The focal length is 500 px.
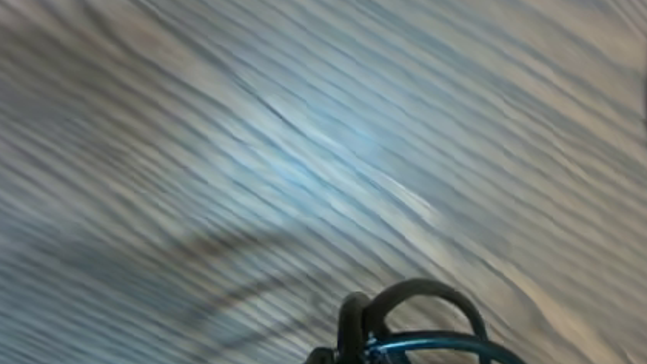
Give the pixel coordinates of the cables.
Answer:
[433, 345]

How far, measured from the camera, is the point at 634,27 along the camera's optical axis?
217mm

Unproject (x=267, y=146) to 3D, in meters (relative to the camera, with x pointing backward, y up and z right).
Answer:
(-0.175, 0.012, -0.019)

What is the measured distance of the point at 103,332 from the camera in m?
0.164

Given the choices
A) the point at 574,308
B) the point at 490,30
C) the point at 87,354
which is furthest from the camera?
the point at 574,308

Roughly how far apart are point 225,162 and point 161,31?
46 millimetres

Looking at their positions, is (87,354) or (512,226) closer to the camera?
(87,354)

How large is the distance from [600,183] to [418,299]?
0.331 feet

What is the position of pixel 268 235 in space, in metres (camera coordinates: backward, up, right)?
(-0.177, -0.019, -0.019)

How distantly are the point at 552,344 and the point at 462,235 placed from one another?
0.233ft

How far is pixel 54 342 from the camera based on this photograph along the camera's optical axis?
16.0 cm

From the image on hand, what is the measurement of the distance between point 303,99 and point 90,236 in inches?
3.24

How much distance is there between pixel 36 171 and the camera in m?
0.156

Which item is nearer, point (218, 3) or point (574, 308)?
point (218, 3)

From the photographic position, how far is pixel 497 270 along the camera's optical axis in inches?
8.03

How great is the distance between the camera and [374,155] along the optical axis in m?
0.185

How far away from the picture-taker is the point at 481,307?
203 millimetres

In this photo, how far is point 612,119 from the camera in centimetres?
21.6
